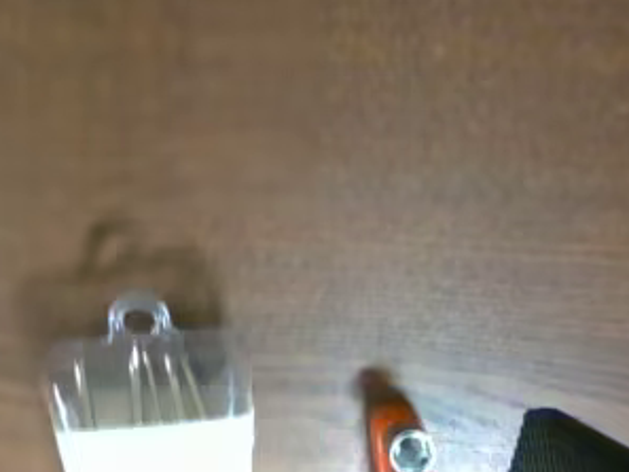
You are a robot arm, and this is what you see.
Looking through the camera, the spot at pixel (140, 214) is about 241 mm away.
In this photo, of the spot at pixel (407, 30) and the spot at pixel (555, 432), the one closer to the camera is the spot at pixel (555, 432).
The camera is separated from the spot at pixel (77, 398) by 227 mm.
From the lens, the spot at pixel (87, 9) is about 223 mm away.
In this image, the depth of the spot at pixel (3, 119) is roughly 225 mm.
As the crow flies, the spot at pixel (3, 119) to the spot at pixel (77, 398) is 101 mm.
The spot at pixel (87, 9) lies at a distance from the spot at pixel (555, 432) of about 196 mm.
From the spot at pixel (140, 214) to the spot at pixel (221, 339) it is 54 mm.
